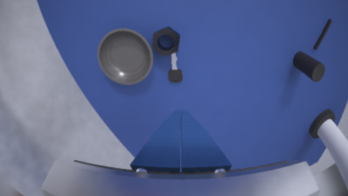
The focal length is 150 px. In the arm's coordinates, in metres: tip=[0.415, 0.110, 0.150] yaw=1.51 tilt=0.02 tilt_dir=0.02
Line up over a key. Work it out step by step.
Key: at (175, 71)
Going straight down, the gripper lands at: (181, 65)
Gap right in the picture ≈ -0.008 m
Gap up in the picture ≈ -0.007 m
Picture right, in the arm's axes = (cos(yaw), sin(yaw)) = (cos(1.51), sin(1.51)) = (0.061, 0.998)
Picture up, in the arm's axes = (-sin(yaw), cos(yaw)) = (-0.998, 0.061)
Move = gap right × picture right + gap up × picture up = -0.008 × (0.061, 0.998) + (-0.007) × (-0.998, 0.061) = (0.006, -0.008) m
New position = tip + move = (0.415, 0.110) + (0.006, -0.008) = (0.421, 0.102) m
Length of the move = √(0.006² + (-0.008)²) = 0.010 m
Lined up before the move (within 0.02 m)? 0.010 < 0.02, so yes
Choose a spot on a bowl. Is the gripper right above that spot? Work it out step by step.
Bowl: at (125, 56)
Going straight down, the gripper lands at: (181, 65)
Gap right in the picture ≈ -0.076 m
Gap up in the picture ≈ 0.017 m
Picture right, in the arm's axes = (cos(yaw), sin(yaw)) = (cos(1.51), sin(1.51)) = (0.061, 0.998)
Picture up, in the arm's axes = (-sin(yaw), cos(yaw)) = (-0.998, 0.061)
Move = gap right × picture right + gap up × picture up = -0.076 × (0.061, 0.998) + 0.017 × (-0.998, 0.061) = (-0.022, -0.075) m
New position = tip + move = (0.415, 0.110) + (-0.022, -0.075) = (0.393, 0.035) m
Length of the move = √((-0.022)² + (-0.075)²) = 0.078 m
Lined up (within 0.02 m)? 0.078 ≥ 0.02, so no
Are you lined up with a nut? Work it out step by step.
Nut: at (164, 50)
Going straight down, the gripper lands at: (181, 65)
Gap right in the picture ≈ -0.020 m
Gap up in the picture ≈ 0.027 m
Picture right, in the arm's axes = (cos(yaw), sin(yaw)) = (cos(1.51), sin(1.51)) = (0.061, 0.998)
Picture up, in the arm's axes = (-sin(yaw), cos(yaw)) = (-0.998, 0.061)
Move = gap right × picture right + gap up × picture up = -0.020 × (0.061, 0.998) + 0.027 × (-0.998, 0.061) = (-0.028, -0.018) m
New position = tip + move = (0.415, 0.110) + (-0.028, -0.018) = (0.387, 0.092) m
Length of the move = √((-0.028)² + (-0.018)²) = 0.033 m
Lined up (within 0.02 m)? 0.033 ≥ 0.02, so no
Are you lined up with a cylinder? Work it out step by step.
Cylinder: at (309, 66)
Going straight down, the gripper lands at: (181, 65)
Gap right in the picture ≈ 0.183 m
Gap up in the picture ≈ 0.026 m
Picture right, in the arm's axes = (cos(yaw), sin(yaw)) = (cos(1.51), sin(1.51)) = (0.061, 0.998)
Picture up, in the arm's axes = (-sin(yaw), cos(yaw)) = (-0.998, 0.061)
Move = gap right × picture right + gap up × picture up = 0.183 × (0.061, 0.998) + 0.026 × (-0.998, 0.061) = (-0.015, 0.184) m
New position = tip + move = (0.415, 0.110) + (-0.015, 0.184) = (0.400, 0.294) m
Length of the move = √((-0.015)² + 0.184²) = 0.185 m
Lined up (within 0.02 m)? 0.185 ≥ 0.02, so no
